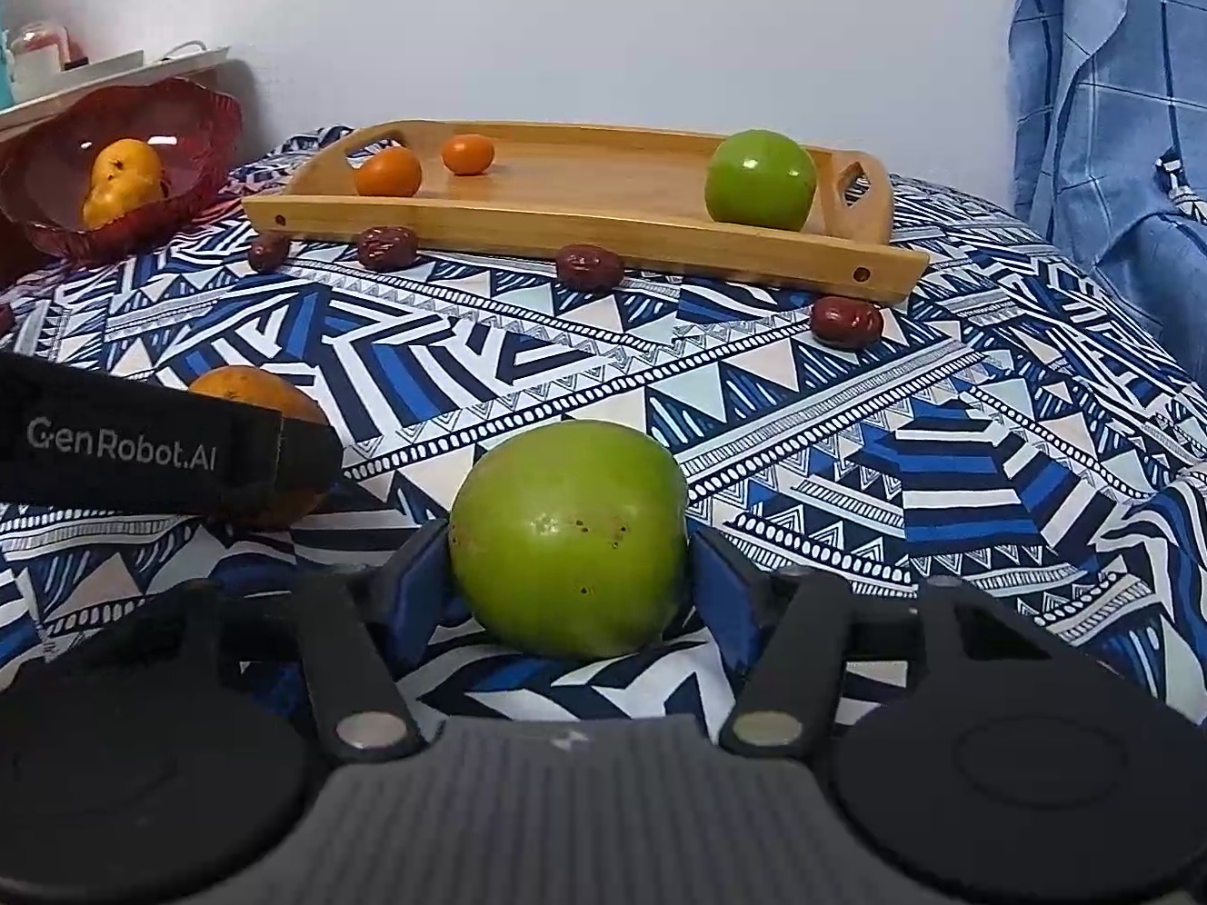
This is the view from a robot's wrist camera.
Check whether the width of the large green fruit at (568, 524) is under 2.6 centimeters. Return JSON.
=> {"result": false}
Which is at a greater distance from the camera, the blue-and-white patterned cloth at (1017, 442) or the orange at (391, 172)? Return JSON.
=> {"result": "orange"}
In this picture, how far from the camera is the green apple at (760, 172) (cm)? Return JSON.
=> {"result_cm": 30.4}
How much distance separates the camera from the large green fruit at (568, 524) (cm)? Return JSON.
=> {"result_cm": 11.7}
